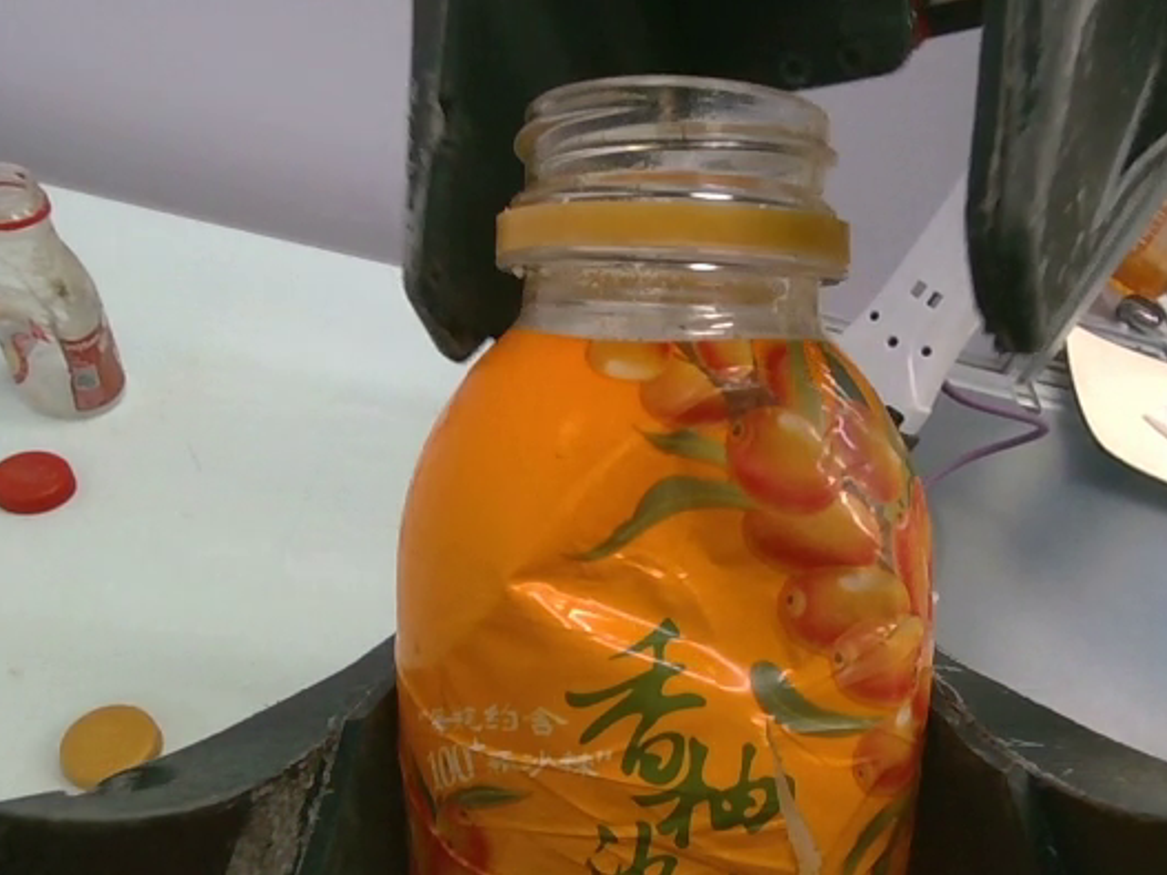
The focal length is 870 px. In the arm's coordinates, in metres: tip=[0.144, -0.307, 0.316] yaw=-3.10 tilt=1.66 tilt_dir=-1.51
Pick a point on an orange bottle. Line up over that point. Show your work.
Orange bottle: pixel (663, 515)
Where the gripper would land: (659, 620)
Offset right in the picture ≈ -0.011 m
Offset up in the picture ≈ -0.032 m (measured in the arm's xy plane; from this camera angle, the point appears above the landing spot)
Picture right, in the arm's axes = (cos(yaw), sin(yaw)) = (cos(-3.10), sin(-3.10)) = (-0.999, -0.042)
Picture up, in the arm's axes = (-sin(yaw), cos(yaw)) = (0.042, -0.999)
Move = offset right × picture right + offset up × picture up = -0.011 × (-0.999, -0.042) + (-0.032) × (0.042, -0.999) = (0.010, 0.032) m
Goal = tip + move = (0.144, -0.307) + (0.010, 0.032) = (0.154, -0.275) m
Length of the move = √(0.010² + 0.032²) = 0.034 m
Lined up to begin with (within 0.02 m)? 0.034 ≥ 0.02, so no
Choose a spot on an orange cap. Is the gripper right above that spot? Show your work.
Orange cap: pixel (109, 745)
Where the gripper would land: (659, 620)
Offset right in the picture ≈ -0.199 m
Offset up in the picture ≈ 0.114 m (measured in the arm's xy plane; from this camera angle, the point appears below the landing spot)
Picture right, in the arm's axes = (cos(yaw), sin(yaw)) = (cos(-3.10), sin(-3.10)) = (-0.999, -0.042)
Picture up, in the arm's axes = (-sin(yaw), cos(yaw)) = (0.042, -0.999)
Move = offset right × picture right + offset up × picture up = -0.199 × (-0.999, -0.042) + 0.114 × (0.042, -0.999) = (0.204, -0.106) m
Goal = tip + move = (0.144, -0.307) + (0.204, -0.106) = (0.348, -0.413) m
Length of the move = √(0.204² + (-0.106)²) = 0.230 m
Lined up (within 0.02 m)? 0.230 ≥ 0.02, so no
